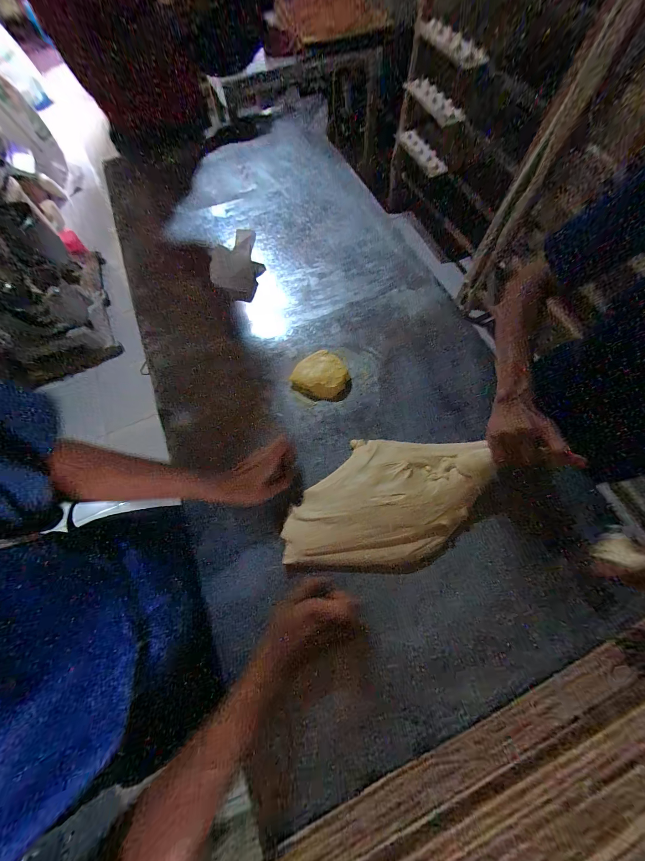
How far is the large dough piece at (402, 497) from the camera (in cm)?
43.6
